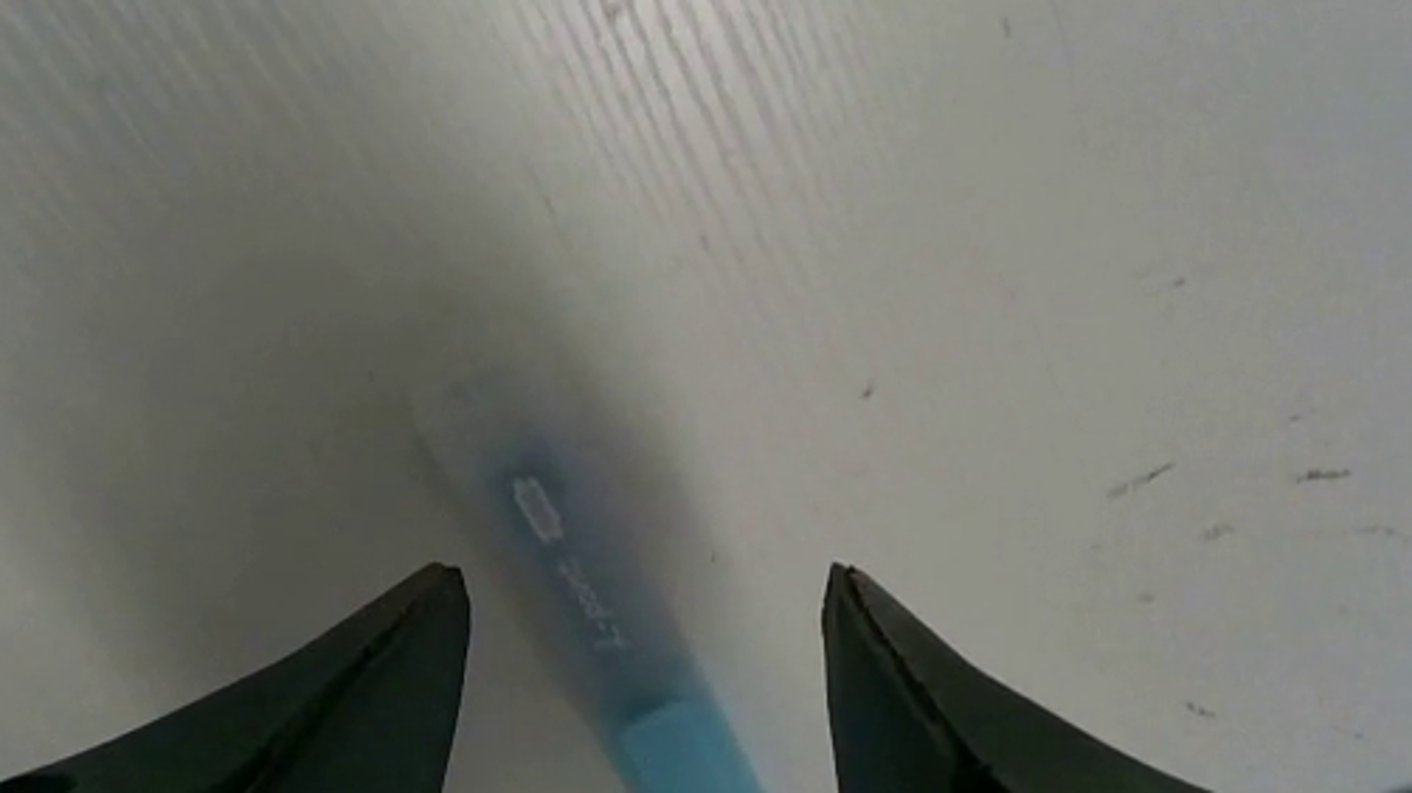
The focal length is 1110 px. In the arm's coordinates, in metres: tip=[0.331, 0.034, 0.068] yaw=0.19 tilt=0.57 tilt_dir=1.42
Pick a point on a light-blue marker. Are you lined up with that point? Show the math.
Light-blue marker: at (499, 428)
Where the gripper would land: (589, 447)
Gap right in the picture: about -0.016 m
Gap up in the picture: about 0.005 m
Picture right, in the arm's axes = (cos(yaw), sin(yaw)) = (cos(0.19), sin(0.19)) = (0.982, 0.189)
Picture up, in the arm's axes = (-sin(yaw), cos(yaw)) = (-0.189, 0.982)
Move = gap right * picture right + gap up * picture up = -0.016 * (0.982, 0.189) + 0.005 * (-0.189, 0.982) = (-0.017, 0.002) m
Target = tip + move = (0.331, 0.034) + (-0.017, 0.002) = (0.314, 0.036) m
Distance to move = sqrt((-0.017)^2 + 0.002^2) = 0.017 m
Lined up (within 0.02 m)? 0.017 < 0.02, so yes
